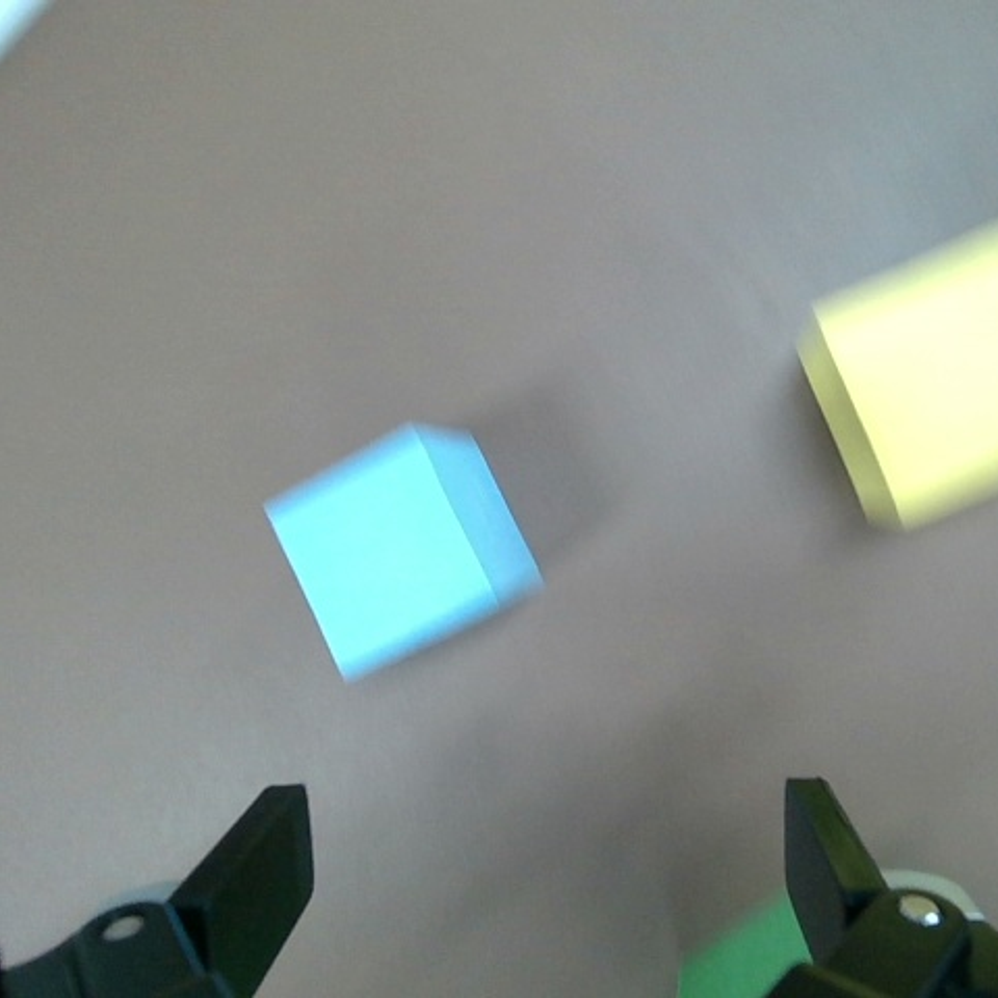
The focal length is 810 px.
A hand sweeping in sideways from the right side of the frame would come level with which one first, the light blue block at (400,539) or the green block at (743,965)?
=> The green block
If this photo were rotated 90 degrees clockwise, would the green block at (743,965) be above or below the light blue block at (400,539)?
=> Below
